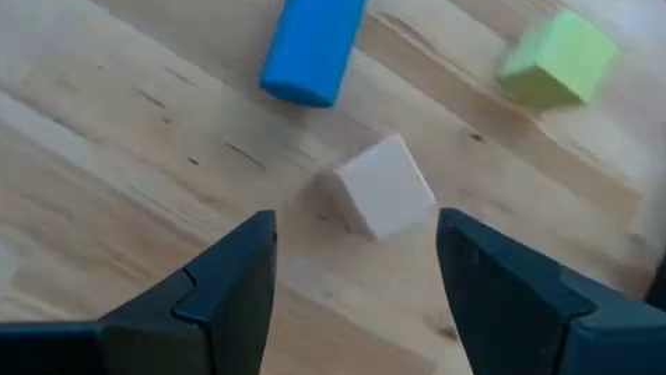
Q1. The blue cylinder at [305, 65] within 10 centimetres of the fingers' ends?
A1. Yep

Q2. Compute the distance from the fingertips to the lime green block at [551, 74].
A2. Around 12.4 centimetres, I'd say.

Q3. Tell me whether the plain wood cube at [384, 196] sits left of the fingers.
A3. Nope

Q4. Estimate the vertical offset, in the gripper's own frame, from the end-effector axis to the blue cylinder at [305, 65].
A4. It's 2.7 centimetres up.

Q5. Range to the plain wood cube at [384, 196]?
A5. Around 16.7 centimetres.

